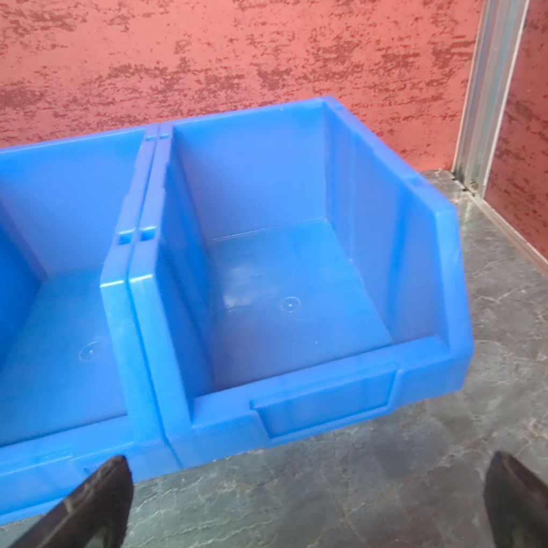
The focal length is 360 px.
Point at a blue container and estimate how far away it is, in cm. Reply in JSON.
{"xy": [296, 274], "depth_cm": 31.9}
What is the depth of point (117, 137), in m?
0.288
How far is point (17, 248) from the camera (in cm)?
30.9
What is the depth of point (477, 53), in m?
0.409
